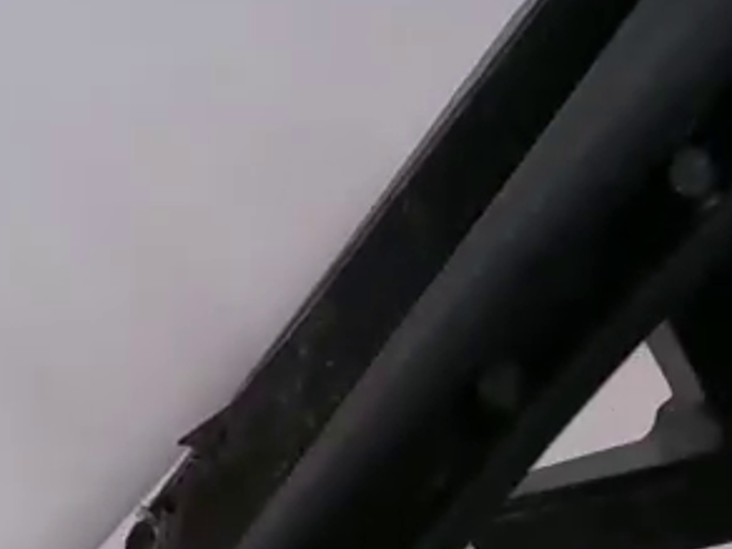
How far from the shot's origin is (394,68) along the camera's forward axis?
2.149 feet

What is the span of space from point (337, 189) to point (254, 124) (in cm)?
8.8

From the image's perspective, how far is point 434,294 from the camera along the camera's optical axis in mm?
61

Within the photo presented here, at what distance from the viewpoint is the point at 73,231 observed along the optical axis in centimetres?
45.0

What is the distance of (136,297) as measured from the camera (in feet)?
1.592

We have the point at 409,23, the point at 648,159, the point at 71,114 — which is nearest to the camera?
the point at 648,159

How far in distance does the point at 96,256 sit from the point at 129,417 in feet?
0.280

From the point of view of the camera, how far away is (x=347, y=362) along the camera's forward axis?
9.4 centimetres

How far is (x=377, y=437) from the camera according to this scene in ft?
0.188

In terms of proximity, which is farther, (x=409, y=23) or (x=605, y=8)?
(x=409, y=23)

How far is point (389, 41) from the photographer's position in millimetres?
649

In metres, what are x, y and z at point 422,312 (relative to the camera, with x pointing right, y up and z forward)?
(0.003, -0.002, 0.061)

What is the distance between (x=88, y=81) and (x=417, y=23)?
0.285 meters

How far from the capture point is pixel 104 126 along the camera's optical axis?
1.507ft

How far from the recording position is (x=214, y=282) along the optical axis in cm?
53.3

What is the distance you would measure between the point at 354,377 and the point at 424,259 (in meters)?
0.013

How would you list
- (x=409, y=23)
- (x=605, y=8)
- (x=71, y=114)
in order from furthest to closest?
(x=409, y=23), (x=71, y=114), (x=605, y=8)

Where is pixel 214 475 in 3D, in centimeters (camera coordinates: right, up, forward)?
(-1.5, -1.9, 9.3)

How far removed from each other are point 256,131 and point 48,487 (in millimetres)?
223

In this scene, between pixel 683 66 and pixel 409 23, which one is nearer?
pixel 683 66

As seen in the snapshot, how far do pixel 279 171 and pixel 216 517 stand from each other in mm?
484

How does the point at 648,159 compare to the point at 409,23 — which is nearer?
the point at 648,159

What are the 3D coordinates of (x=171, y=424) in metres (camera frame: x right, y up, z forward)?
(-0.104, -0.081, 0.514)
